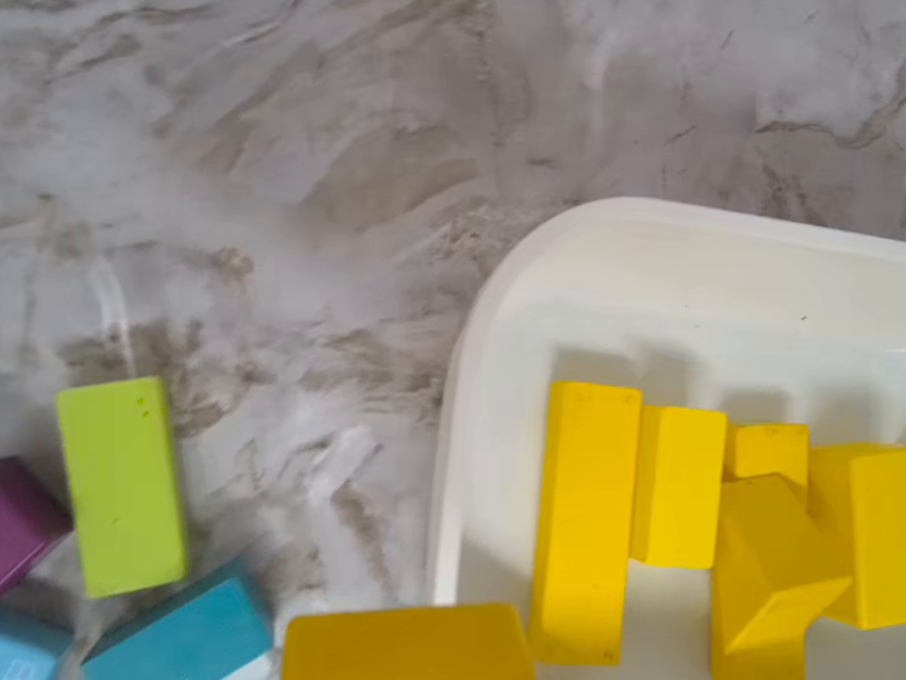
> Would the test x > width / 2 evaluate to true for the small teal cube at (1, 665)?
No
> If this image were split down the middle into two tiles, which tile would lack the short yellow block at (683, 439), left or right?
Left
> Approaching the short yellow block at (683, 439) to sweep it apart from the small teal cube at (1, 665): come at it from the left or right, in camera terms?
Left
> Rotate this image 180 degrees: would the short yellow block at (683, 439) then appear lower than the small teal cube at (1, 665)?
Yes
